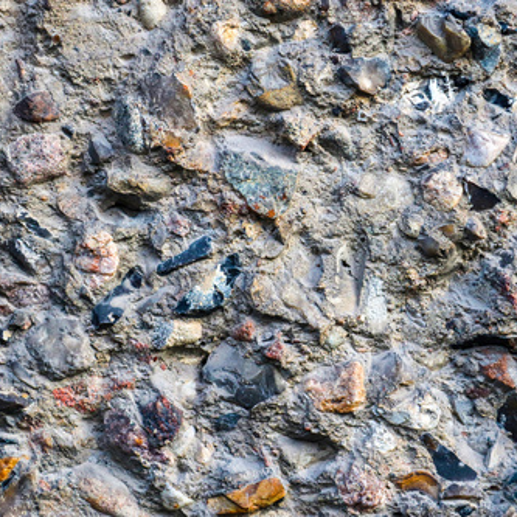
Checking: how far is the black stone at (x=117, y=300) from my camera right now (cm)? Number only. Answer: 31.8
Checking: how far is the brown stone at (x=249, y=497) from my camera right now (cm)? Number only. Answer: 31.7
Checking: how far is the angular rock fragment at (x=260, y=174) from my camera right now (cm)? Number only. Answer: 32.2
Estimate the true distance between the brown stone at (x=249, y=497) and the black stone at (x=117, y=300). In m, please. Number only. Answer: 0.072
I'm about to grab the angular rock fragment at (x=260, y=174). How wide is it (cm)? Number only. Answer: 1.9
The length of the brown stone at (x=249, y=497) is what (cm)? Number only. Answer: 2.3
